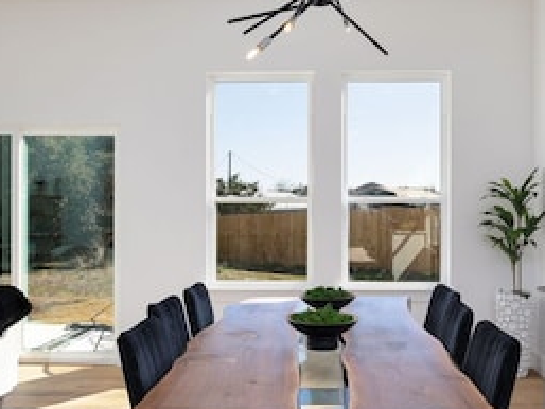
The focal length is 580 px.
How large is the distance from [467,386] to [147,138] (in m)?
3.70

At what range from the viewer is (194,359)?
2.26 meters

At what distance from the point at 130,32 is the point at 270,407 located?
4.02 metres

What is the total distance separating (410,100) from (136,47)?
2.31 m

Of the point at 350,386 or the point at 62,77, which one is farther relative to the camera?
the point at 62,77

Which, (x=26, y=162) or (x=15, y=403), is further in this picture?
(x=26, y=162)

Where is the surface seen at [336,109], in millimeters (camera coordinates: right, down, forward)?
(542, -781, 4757)

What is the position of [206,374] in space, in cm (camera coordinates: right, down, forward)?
(-22, 59, 205)

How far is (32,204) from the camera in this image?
5155 mm

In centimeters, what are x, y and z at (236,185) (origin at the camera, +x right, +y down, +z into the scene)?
(-28, -16, 496)

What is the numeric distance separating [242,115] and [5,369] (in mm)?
2558

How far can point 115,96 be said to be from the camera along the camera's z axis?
498cm

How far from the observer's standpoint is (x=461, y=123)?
463cm

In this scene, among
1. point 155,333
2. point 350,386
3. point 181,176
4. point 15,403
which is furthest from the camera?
point 181,176

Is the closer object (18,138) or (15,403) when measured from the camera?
(15,403)

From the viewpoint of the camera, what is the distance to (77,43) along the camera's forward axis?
5034 mm

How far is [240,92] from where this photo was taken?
4.95m

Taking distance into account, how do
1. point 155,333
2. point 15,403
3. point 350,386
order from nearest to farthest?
point 350,386
point 155,333
point 15,403

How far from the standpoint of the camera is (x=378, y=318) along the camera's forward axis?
2.89 m

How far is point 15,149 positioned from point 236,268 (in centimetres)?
211

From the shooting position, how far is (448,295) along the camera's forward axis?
2.98 meters

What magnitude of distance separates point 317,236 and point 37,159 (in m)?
2.46

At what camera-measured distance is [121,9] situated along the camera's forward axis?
498cm
